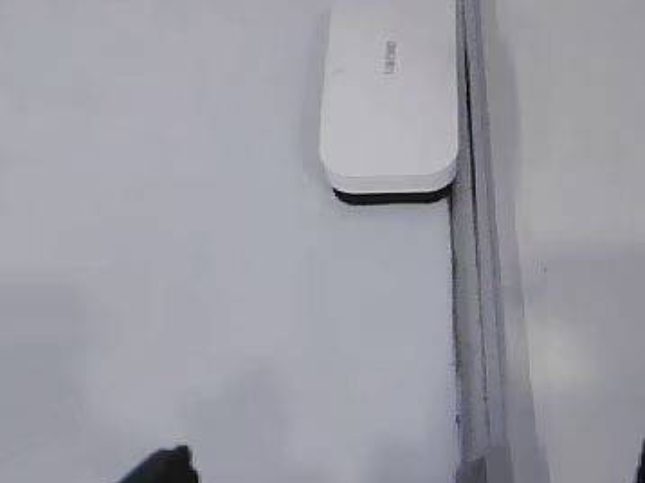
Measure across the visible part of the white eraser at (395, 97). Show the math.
Actual span ≈ 6.0 cm
Edge pixels: (323, 97), (458, 97)
Apparent span = 458 − 323 = 135 px
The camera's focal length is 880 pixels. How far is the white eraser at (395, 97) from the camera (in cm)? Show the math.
Depth = focal length × actual span / apparent span = 880 × 6.0 / 135 = 39.1 cm
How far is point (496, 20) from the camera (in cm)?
47.6
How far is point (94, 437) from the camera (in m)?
0.332
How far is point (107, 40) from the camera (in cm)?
47.0
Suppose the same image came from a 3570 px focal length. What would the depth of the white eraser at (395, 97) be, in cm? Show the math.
Depth = focal length × actual span / apparent span = 3570 × 6.0 / 135 = 158.7 cm
